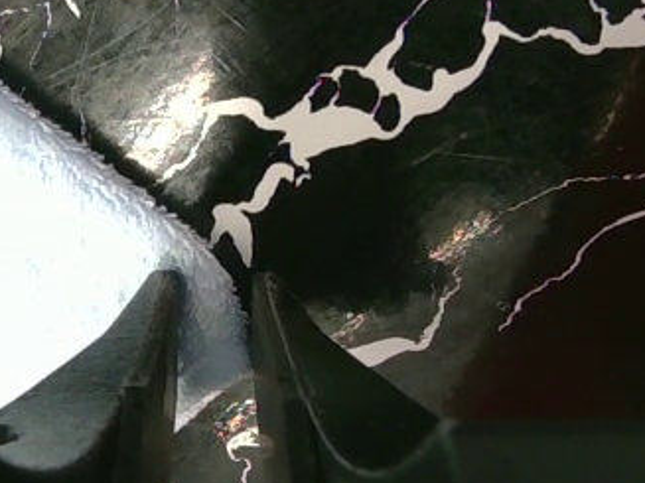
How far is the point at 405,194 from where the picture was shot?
0.144 meters

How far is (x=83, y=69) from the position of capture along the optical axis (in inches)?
5.33

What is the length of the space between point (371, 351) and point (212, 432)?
0.040 meters

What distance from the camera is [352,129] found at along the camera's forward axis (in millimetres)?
139

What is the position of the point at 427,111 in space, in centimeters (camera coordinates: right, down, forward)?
(1.8, -2.3, 13.7)

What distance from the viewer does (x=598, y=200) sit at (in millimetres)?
143

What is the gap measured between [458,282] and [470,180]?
0.021 metres

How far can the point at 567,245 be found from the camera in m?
0.147

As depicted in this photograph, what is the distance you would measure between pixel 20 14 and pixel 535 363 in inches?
4.63

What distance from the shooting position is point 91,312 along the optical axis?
0.150 metres

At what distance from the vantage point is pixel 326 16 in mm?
130

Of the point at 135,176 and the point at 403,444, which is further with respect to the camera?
the point at 135,176

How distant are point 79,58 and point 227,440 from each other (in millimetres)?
87

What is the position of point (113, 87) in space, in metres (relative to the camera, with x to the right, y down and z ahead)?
(-0.038, -0.028, 0.137)

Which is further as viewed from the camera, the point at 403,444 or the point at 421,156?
the point at 421,156

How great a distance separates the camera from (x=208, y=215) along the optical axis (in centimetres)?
14.7

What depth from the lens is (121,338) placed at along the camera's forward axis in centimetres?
10.5

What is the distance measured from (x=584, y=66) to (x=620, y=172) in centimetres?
2.0

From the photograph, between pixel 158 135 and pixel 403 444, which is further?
pixel 158 135

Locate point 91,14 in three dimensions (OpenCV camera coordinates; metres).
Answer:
(-0.041, -0.040, 0.131)

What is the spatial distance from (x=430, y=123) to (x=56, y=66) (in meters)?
0.068
